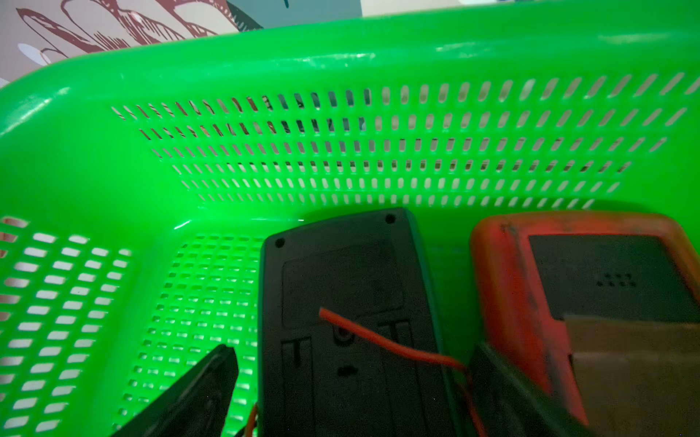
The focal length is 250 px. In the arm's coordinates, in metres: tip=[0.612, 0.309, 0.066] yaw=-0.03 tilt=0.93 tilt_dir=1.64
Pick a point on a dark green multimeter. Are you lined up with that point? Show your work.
Dark green multimeter: pixel (348, 295)
Spot straight below the gripper: (353, 356)
Offset right in the picture ≈ -0.003 m
Offset up in the picture ≈ 0.023 m
Picture right, in the arm's axes = (cos(yaw), sin(yaw)) = (cos(-0.03), sin(-0.03)) = (1.000, -0.030)
Picture up, in the arm's axes = (-sin(yaw), cos(yaw)) = (0.030, 1.000)
Move = offset right * picture right + offset up * picture up = -0.003 * (1.000, -0.030) + 0.023 * (0.030, 1.000) = (-0.002, 0.023) m
Goal = tip + move = (0.612, 0.309) + (-0.002, 0.023) = (0.610, 0.332) m
Length of the move = sqrt((-0.002)^2 + 0.023^2) = 0.023 m
Lined up (within 0.02 m)? 0.023 >= 0.02, so no
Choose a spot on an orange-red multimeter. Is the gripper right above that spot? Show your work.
Orange-red multimeter: pixel (503, 284)
Spot straight below the gripper: (353, 356)
Offset right in the picture ≈ 0.063 m
Offset up in the picture ≈ 0.026 m
Picture right, in the arm's axes = (cos(yaw), sin(yaw)) = (cos(-0.03), sin(-0.03)) = (1.000, -0.030)
Picture up, in the arm's axes = (-sin(yaw), cos(yaw)) = (0.030, 1.000)
Move = offset right * picture right + offset up * picture up = 0.063 * (1.000, -0.030) + 0.026 * (0.030, 1.000) = (0.064, 0.024) m
Goal = tip + move = (0.612, 0.309) + (0.064, 0.024) = (0.676, 0.333) m
Length of the move = sqrt(0.064^2 + 0.024^2) = 0.068 m
Lined up (within 0.02 m)? 0.068 >= 0.02, so no
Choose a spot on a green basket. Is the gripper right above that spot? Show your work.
Green basket: pixel (341, 45)
Spot straight below the gripper: (353, 356)
Offset right in the picture ≈ 0.003 m
Offset up in the picture ≈ 0.093 m
Picture right, in the arm's axes = (cos(yaw), sin(yaw)) = (cos(-0.03), sin(-0.03)) = (1.000, -0.030)
Picture up, in the arm's axes = (-sin(yaw), cos(yaw)) = (0.030, 1.000)
Move = offset right * picture right + offset up * picture up = 0.003 * (1.000, -0.030) + 0.093 * (0.030, 1.000) = (0.006, 0.093) m
Goal = tip + move = (0.612, 0.309) + (0.006, 0.093) = (0.618, 0.402) m
Length of the move = sqrt(0.006^2 + 0.093^2) = 0.093 m
Lined up (within 0.02 m)? 0.093 >= 0.02, so no
